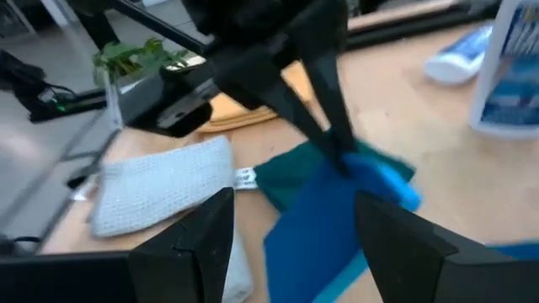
what is distance of the green cloth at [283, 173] to the camera
Give it in cm.
=> The depth is 29.2 cm.
